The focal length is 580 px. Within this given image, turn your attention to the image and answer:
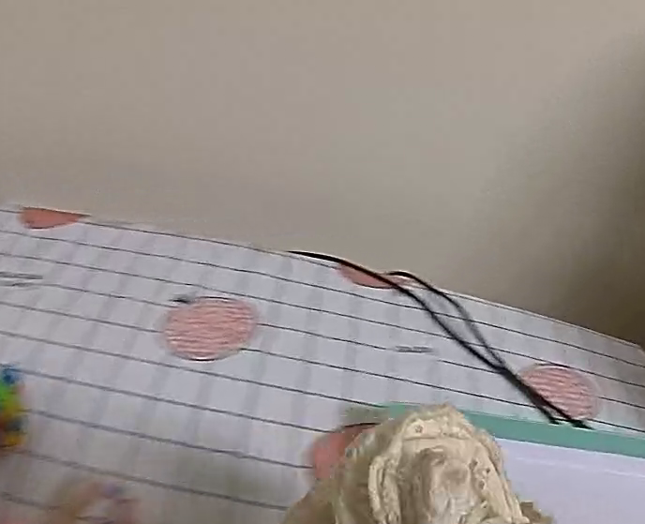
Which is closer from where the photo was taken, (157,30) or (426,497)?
(426,497)

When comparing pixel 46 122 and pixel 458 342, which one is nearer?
pixel 458 342

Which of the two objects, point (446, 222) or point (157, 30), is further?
point (446, 222)

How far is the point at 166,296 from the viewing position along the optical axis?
1.333 ft

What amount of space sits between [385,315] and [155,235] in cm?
20.2

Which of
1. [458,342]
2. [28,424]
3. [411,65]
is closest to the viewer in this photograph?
[28,424]

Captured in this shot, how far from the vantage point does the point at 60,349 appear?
344 mm

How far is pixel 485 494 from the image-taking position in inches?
4.29

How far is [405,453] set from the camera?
10.7 centimetres

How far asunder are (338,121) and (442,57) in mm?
103

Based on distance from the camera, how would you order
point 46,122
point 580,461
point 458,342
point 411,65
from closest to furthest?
point 580,461 → point 458,342 → point 411,65 → point 46,122

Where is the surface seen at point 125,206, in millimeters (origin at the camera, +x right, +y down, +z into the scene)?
(-197, -63, 554)

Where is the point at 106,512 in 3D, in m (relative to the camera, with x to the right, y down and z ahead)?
(-0.101, 0.103, 0.227)

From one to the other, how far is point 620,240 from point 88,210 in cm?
52.5

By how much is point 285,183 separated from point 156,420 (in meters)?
0.28

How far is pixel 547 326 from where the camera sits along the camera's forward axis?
46.4cm

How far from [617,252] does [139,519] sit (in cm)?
48.1

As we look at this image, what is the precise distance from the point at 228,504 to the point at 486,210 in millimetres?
359

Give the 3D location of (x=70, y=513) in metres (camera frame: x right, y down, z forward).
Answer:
(-0.114, 0.099, 0.217)

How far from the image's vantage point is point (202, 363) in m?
0.35

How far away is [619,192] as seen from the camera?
486 millimetres

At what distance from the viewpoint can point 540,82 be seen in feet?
1.48

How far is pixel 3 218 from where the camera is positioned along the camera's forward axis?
1.522 ft
